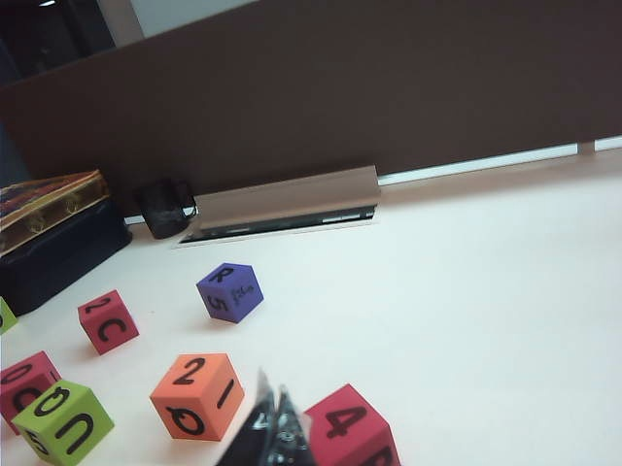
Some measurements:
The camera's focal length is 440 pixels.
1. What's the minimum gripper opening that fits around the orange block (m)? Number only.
0.082
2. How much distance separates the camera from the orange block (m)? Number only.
0.358
